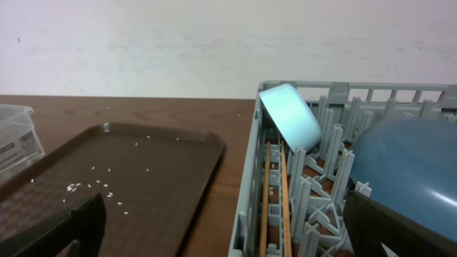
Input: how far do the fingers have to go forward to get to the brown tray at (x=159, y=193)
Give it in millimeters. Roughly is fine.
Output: 193 millimeters
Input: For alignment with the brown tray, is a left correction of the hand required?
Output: yes
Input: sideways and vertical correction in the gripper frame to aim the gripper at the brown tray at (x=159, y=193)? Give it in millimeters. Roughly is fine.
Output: left: 98 millimeters; down: 155 millimeters
